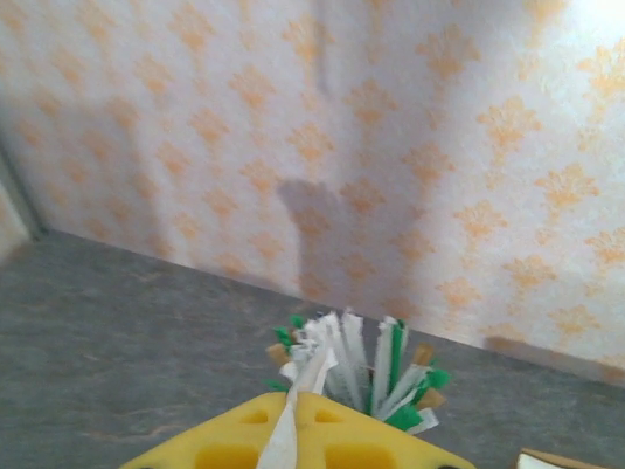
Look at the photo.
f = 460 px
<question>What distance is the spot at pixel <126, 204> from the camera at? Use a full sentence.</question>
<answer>The distance from the camera to the spot at pixel <126, 204> is 76.2 cm.</answer>
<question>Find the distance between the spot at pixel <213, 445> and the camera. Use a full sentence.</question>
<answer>In camera coordinates, the spot at pixel <213, 445> has a depth of 6.9 cm.</answer>
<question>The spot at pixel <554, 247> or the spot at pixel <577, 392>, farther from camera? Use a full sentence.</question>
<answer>Between the spot at pixel <577, 392> and the spot at pixel <554, 247>, the one that lies farther from the camera is the spot at pixel <577, 392>.</answer>
